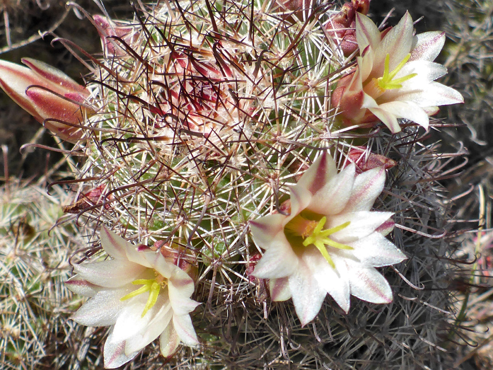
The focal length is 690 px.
[request] Do you know how wide the pinkish-white flower at [327, 240] is in mm?
[reply] Approximately 35 mm
[request] Give the 3D distance separating the pink flower bud at [368, 160] and the pinkish-white flower at [327, 240]. Report lengths in mm.
[reply] Approximately 24 mm
